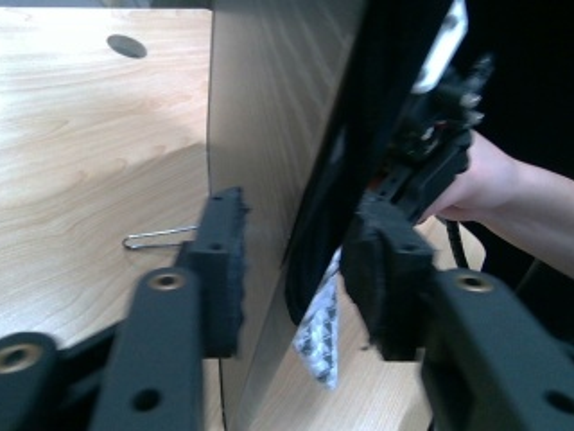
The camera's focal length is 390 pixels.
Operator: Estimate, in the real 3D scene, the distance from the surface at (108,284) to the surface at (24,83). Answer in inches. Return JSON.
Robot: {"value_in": 9.0}
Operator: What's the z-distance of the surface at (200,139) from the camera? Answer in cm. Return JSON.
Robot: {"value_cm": 42.5}
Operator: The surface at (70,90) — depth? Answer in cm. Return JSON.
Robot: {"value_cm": 37.4}
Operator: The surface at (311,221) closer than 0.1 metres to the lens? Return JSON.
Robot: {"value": true}
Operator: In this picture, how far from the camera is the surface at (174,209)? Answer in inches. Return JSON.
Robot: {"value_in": 13.5}
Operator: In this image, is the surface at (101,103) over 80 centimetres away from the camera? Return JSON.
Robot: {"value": false}
